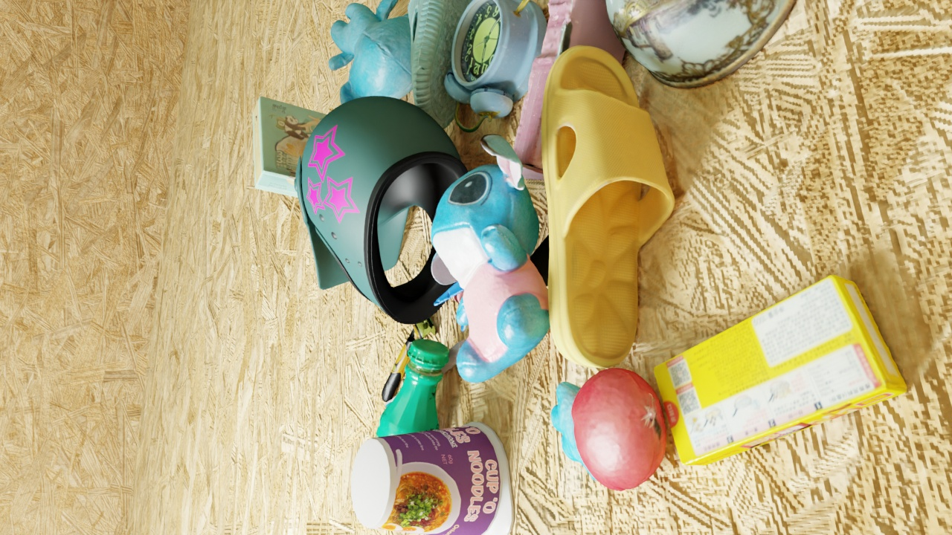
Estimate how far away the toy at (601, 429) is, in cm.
53.8
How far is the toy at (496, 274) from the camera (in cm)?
60.1
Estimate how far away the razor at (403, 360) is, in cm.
85.5
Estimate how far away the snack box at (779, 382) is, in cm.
45.2
